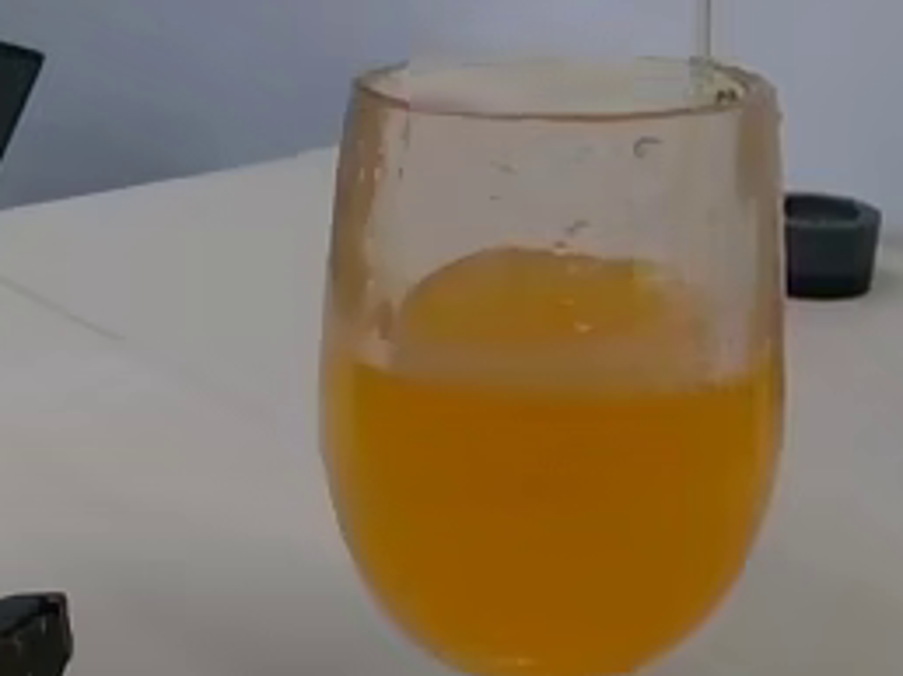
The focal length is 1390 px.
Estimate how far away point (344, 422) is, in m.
0.20
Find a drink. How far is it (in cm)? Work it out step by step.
Position in the image: (554, 471)
Edge pixels: (330, 469), (771, 469)
Span in the image = 771 - 330 = 441 px
True span: about 6.6 cm
Distance = focal length * true span / span in the image = 1390 * 6.6 / 441 = 20.8 cm
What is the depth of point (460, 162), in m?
0.18
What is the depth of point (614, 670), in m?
0.21
